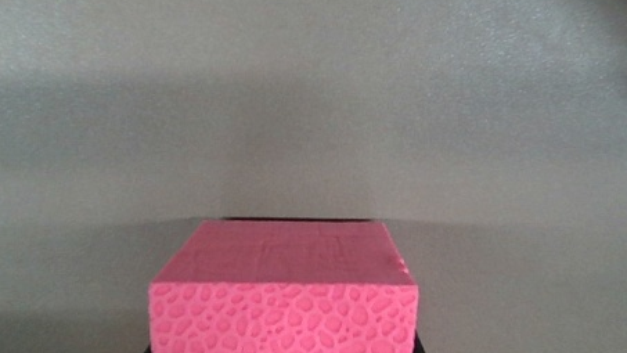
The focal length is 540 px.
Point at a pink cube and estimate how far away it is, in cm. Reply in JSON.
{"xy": [283, 323], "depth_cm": 11.7}
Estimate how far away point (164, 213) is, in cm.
18.6
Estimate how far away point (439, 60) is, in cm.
18.0
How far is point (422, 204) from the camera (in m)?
0.186
